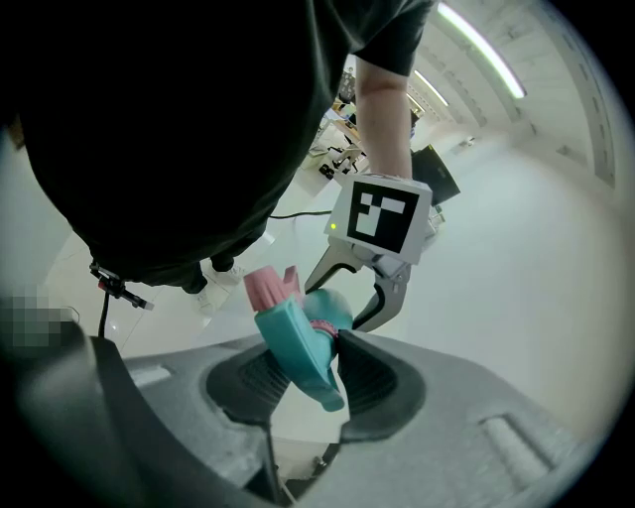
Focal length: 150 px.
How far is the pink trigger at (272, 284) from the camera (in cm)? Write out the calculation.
Real size ≈ 1.7 cm
Opposite edges: (267, 266), (278, 303)
Apparent size = √((278 − 267)² + (303 − 266)²) = 39 px
Depth = focal length × real size / apparent size = 150 × 1.7 / 39 = 6.5 cm
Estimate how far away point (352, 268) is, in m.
0.182
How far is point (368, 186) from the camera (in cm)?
10.8
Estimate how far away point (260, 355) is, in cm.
6.2
